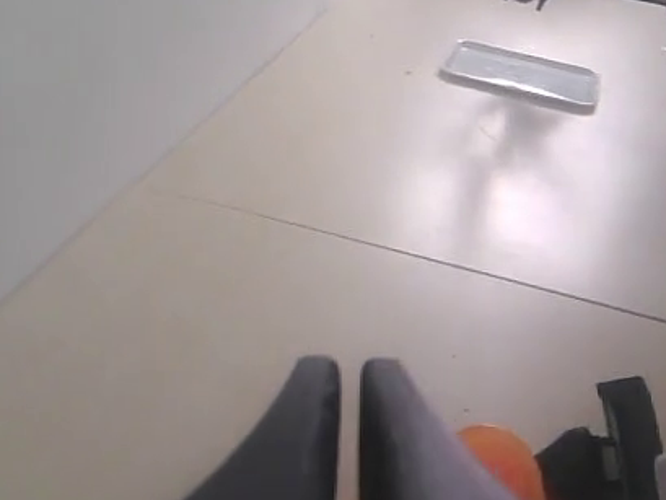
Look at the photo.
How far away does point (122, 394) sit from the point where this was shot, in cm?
60.5 centimetres
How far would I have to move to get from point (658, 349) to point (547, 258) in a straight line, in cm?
15.3 centimetres
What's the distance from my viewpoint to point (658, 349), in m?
0.741 metres
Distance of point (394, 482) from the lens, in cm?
8.2 centimetres
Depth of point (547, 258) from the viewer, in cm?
84.6 centimetres
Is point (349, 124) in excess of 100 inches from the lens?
no
